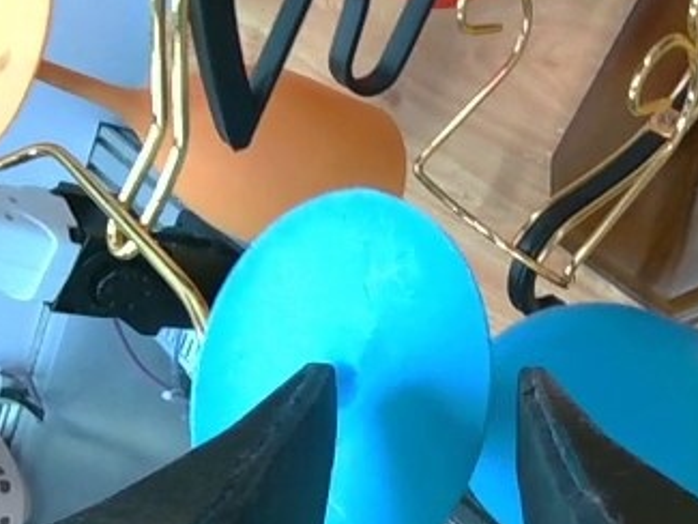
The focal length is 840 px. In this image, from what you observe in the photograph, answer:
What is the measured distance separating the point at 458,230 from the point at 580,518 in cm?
43.6

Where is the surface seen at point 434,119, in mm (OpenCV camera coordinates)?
(56, -91, 535)

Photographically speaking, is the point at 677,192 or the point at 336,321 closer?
the point at 336,321

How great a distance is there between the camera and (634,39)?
0.418 metres

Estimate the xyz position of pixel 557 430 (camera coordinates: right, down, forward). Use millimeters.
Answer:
(27, 22, 105)

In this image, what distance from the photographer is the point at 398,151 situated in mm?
374

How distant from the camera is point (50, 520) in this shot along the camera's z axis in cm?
87.4

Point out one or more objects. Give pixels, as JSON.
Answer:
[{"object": "blue wine glass", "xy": [638, 413]}]

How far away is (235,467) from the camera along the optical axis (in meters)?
0.098

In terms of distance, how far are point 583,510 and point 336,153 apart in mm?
285

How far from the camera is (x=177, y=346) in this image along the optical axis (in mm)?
732

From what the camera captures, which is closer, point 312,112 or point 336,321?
point 336,321

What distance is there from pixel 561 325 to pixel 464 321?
0.082 metres

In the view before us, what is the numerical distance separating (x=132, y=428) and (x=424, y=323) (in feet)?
2.212

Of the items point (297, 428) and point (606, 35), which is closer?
point (297, 428)

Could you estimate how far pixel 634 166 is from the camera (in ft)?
1.194

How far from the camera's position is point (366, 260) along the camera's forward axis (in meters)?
0.161

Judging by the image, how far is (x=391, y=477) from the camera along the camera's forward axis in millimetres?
152
